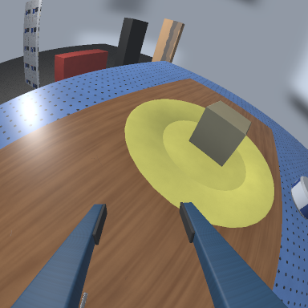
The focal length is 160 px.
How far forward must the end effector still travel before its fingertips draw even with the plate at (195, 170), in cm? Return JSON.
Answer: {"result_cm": 8.0}
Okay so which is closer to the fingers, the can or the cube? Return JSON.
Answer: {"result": "cube"}
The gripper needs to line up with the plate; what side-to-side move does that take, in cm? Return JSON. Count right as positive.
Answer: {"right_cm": 6.2}
